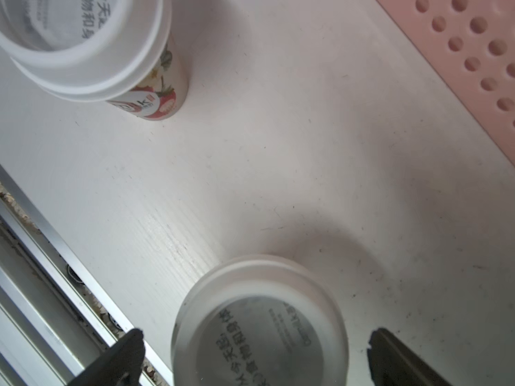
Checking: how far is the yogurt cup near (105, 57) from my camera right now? 8.7 centimetres.
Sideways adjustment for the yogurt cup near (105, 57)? 5.7 centimetres left.
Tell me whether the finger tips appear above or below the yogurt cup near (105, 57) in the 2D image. Below.
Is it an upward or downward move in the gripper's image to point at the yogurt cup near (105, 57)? Up.
